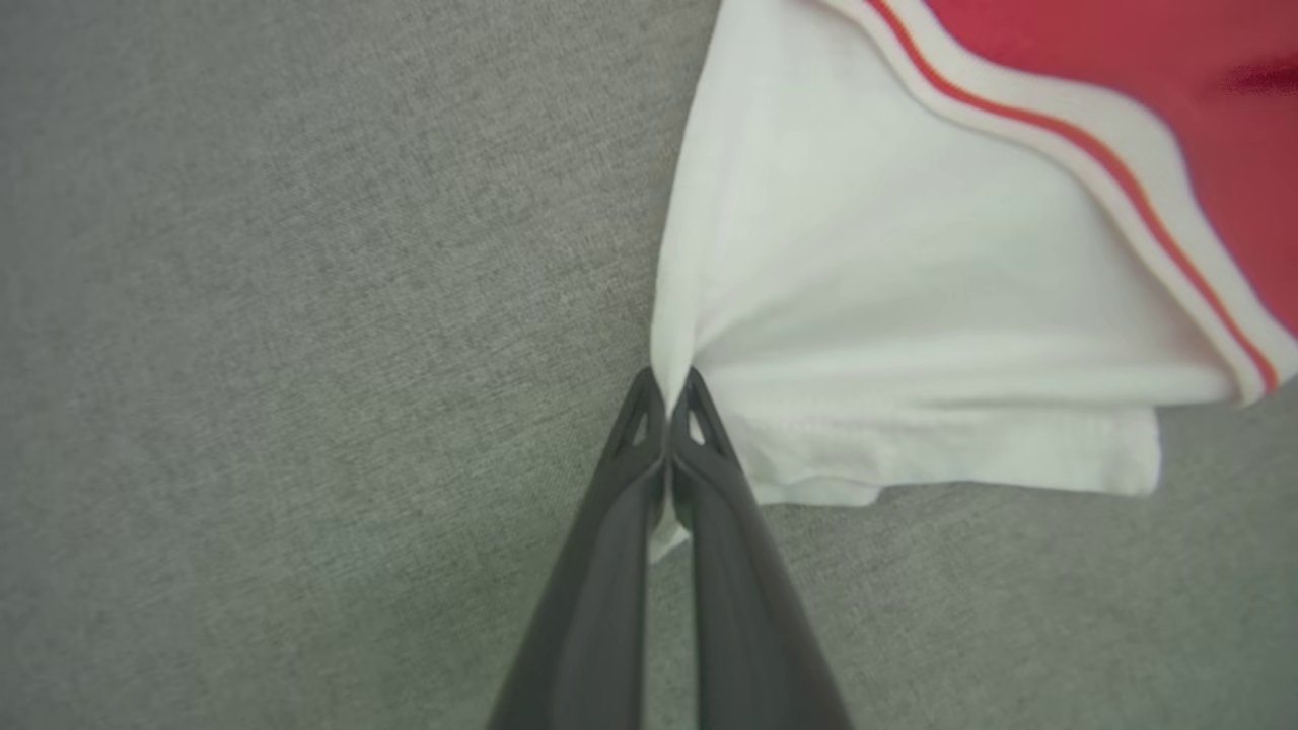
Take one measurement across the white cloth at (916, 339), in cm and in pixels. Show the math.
True size ≈ 13.1 cm
Edges: (677, 172), (1138, 493)
Apparent size = √((1138 - 677)² + (493 - 172)²) = 562 px
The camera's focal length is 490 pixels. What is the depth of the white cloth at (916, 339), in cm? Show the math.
Depth = focal length × true size / apparent size = 490 × 13.1 / 562 = 11.4 cm
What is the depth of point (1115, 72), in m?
0.108
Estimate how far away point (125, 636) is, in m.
0.114
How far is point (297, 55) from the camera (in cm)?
11.7
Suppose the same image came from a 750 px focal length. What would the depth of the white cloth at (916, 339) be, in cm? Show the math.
Depth = focal length × true size / apparent size = 750 × 13.1 / 562 = 17.5 cm
